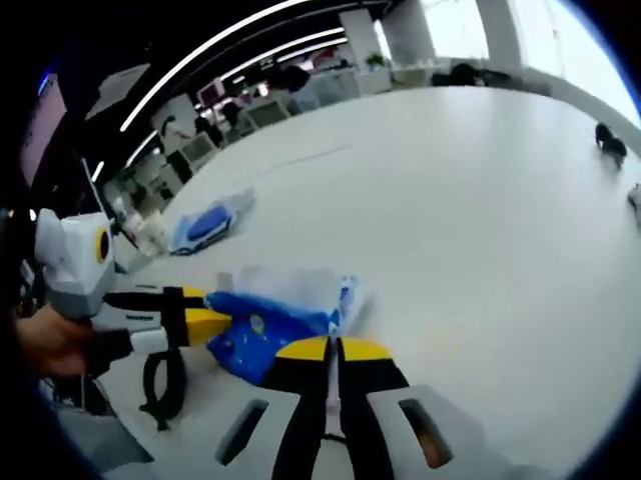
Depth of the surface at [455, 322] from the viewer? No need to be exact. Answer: I'd say 13cm.
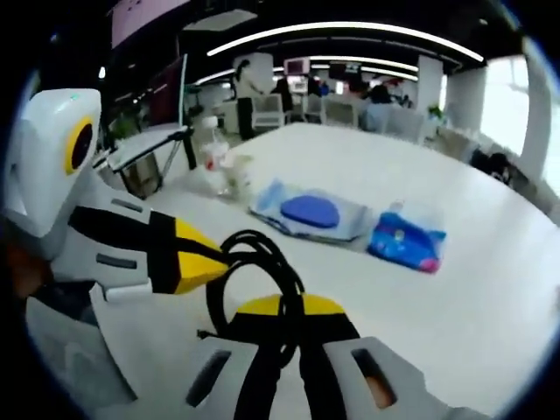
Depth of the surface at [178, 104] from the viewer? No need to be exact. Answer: I'd say 40cm.
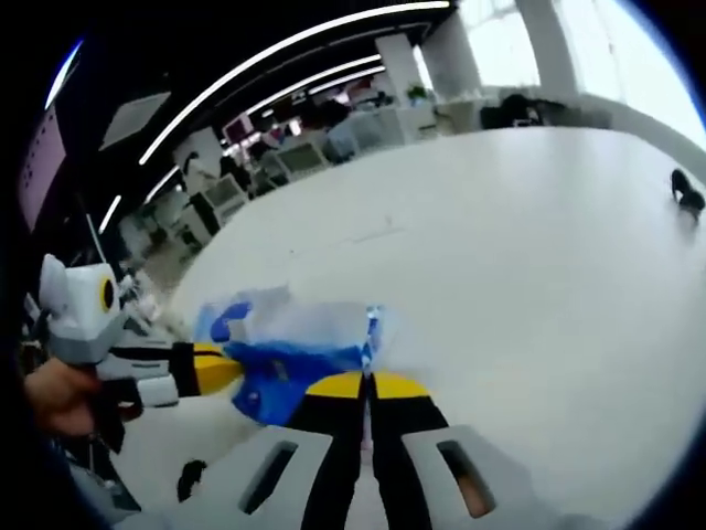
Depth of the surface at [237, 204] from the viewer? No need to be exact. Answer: I'd say 240cm.
